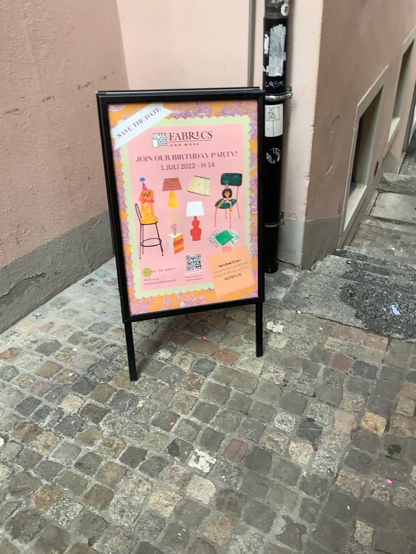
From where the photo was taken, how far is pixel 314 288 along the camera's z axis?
264 centimetres

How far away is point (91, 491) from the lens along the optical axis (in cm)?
155

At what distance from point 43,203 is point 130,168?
2.22 feet

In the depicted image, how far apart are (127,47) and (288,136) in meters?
0.96

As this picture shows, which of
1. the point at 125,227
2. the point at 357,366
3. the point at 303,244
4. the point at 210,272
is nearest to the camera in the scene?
the point at 125,227

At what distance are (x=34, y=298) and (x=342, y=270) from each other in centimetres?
180

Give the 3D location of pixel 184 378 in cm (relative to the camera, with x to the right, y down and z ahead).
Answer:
(-10, 47, 201)

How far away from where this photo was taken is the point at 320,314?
2.44 metres

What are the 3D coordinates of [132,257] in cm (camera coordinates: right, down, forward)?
(-30, -5, 185)

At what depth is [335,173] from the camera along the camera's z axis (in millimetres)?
3121

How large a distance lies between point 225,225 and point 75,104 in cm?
102

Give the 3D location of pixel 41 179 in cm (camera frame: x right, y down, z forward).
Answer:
(-78, -43, 218)

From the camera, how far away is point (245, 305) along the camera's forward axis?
2484mm

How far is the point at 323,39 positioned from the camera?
6.94 feet

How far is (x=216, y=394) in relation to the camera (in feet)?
6.36

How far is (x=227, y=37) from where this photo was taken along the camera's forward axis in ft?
7.23

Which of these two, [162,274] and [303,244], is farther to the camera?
[303,244]

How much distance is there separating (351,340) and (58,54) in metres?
1.92

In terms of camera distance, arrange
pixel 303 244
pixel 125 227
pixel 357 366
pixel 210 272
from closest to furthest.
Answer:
pixel 125 227 → pixel 210 272 → pixel 357 366 → pixel 303 244

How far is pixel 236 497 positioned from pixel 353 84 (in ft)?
8.51

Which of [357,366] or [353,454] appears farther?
[357,366]

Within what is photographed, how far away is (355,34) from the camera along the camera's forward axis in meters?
2.81

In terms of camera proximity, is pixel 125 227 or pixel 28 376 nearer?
pixel 125 227
